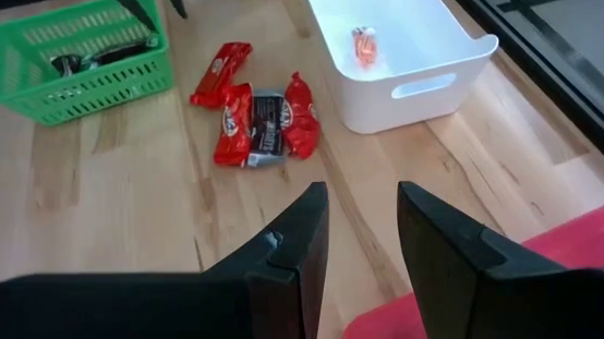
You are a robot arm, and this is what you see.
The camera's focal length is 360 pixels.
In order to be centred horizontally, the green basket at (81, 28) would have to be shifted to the right.
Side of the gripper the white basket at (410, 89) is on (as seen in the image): right
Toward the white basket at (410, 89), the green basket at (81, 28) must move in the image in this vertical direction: down.
